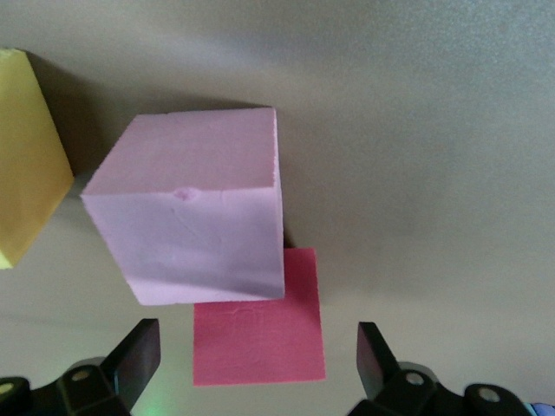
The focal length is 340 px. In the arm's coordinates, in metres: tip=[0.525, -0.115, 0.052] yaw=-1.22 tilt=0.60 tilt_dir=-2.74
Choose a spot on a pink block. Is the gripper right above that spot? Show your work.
Pink block: at (191, 217)
Where the gripper would land: (259, 338)
Error right in the picture ≈ -0.017 m
Error up in the picture ≈ 0.081 m
Picture right, in the arm's axes = (cos(yaw), sin(yaw)) = (cos(-1.22), sin(-1.22)) = (0.344, -0.939)
Picture up, in the arm's axes = (-sin(yaw), cos(yaw)) = (0.939, 0.344)
Move = error right × picture right + error up × picture up = -0.017 × (0.344, -0.939) + 0.081 × (0.939, 0.344) = (0.070, 0.044) m
Goal = tip + move = (0.525, -0.115) + (0.070, 0.044) = (0.595, -0.071) m
Length of the move = √(0.070² + 0.044²) = 0.083 m
Lined up (within 0.02 m)? 0.083 ≥ 0.02, so no
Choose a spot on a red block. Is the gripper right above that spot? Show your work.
Red block: at (258, 315)
Where the gripper would land: (259, 338)
Error right in the picture ≈ 0.001 m
Error up in the picture ≈ 0.015 m
Picture right, in the arm's axes = (cos(yaw), sin(yaw)) = (cos(-1.22), sin(-1.22)) = (0.344, -0.939)
Picture up, in the arm's axes = (-sin(yaw), cos(yaw)) = (0.939, 0.344)
Move = error right × picture right + error up × picture up = 0.001 × (0.344, -0.939) + 0.015 × (0.939, 0.344) = (0.014, 0.004) m
Goal = tip + move = (0.525, -0.115) + (0.014, 0.004) = (0.539, -0.111) m
Length of the move = √(0.014² + 0.004²) = 0.015 m
Lined up (within 0.02 m)? 0.015 < 0.02, so yes
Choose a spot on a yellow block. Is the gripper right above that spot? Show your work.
Yellow block: at (27, 190)
Where the gripper would land: (259, 338)
Error right in the picture ≈ -0.089 m
Error up in the picture ≈ 0.076 m
Picture right, in the arm's axes = (cos(yaw), sin(yaw)) = (cos(-1.22), sin(-1.22)) = (0.344, -0.939)
Picture up, in the arm's axes = (-sin(yaw), cos(yaw)) = (0.939, 0.344)
Move = error right × picture right + error up × picture up = -0.089 × (0.344, -0.939) + 0.076 × (0.939, 0.344) = (0.041, 0.110) m
Goal = tip + move = (0.525, -0.115) + (0.041, 0.110) = (0.566, -0.005) m
Length of the move = √(0.041² + 0.110²) = 0.117 m
Lined up (within 0.02 m)? 0.117 ≥ 0.02, so no
